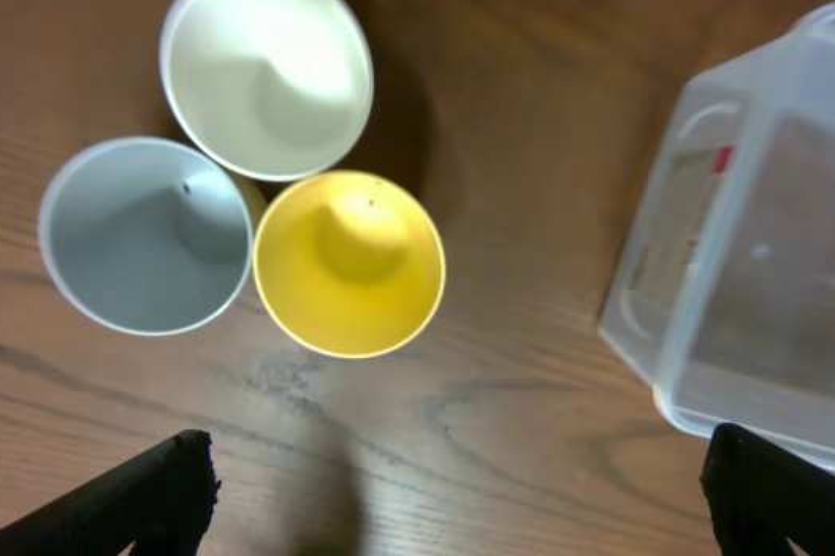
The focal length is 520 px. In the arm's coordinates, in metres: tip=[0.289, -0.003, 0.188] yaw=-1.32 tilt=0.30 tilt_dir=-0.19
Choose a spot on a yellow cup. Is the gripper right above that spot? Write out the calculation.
Yellow cup: at (347, 263)
Going straight down, the gripper lands at: (401, 273)
Offset right in the image ≈ -0.028 m
Offset up in the image ≈ 0.002 m
Image right, in the arm's axes = (cos(yaw), sin(yaw)) = (cos(-1.32), sin(-1.32)) = (0.248, -0.969)
Image up, in the arm's axes = (-sin(yaw), cos(yaw)) = (0.969, 0.248)
Move = offset right * image right + offset up * image up = -0.028 * (0.248, -0.969) + 0.002 * (0.969, 0.248) = (-0.005, 0.028) m
New position = tip + move = (0.289, -0.003) + (-0.005, 0.028) = (0.284, 0.025) m
Distance to move = sqrt((-0.005)^2 + 0.028^2) = 0.028 m
Lined up (within 0.02 m)? 0.028 >= 0.02, so no
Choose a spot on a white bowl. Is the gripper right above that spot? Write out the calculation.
White bowl: at (263, 46)
Going straight down, the gripper lands at: (401, 273)
Offset right in the image ≈ -0.060 m
Offset up in the image ≈ 0.105 m
Image right, in the arm's axes = (cos(yaw), sin(yaw)) = (cos(-1.32), sin(-1.32)) = (0.248, -0.969)
Image up, in the arm's axes = (-sin(yaw), cos(yaw)) = (0.969, 0.248)
Move = offset right * image right + offset up * image up = -0.060 * (0.248, -0.969) + 0.105 * (0.969, 0.248) = (0.087, 0.084) m
New position = tip + move = (0.289, -0.003) + (0.087, 0.084) = (0.376, 0.081) m
Distance to move = sqrt(0.087^2 + 0.084^2) = 0.121 m
Lined up (within 0.02 m)? 0.121 >= 0.02, so no
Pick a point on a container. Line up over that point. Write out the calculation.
Container: at (778, 319)
Going straight down, the gripper lands at: (401, 273)
Offset right in the image ≈ 0.243 m
Offset up in the image ≈ -0.036 m
Image right, in the arm's axes = (cos(yaw), sin(yaw)) = (cos(-1.32), sin(-1.32)) = (0.248, -0.969)
Image up, in the arm's axes = (-sin(yaw), cos(yaw)) = (0.969, 0.248)
Move = offset right * image right + offset up * image up = 0.243 * (0.248, -0.969) + (-0.036) * (0.969, 0.248) = (0.025, -0.244) m
New position = tip + move = (0.289, -0.003) + (0.025, -0.244) = (0.314, -0.247) m
Distance to move = sqrt(0.025^2 + (-0.244)^2) = 0.245 m
Lined up already (within 0.02 m)? 0.245 >= 0.02, so no
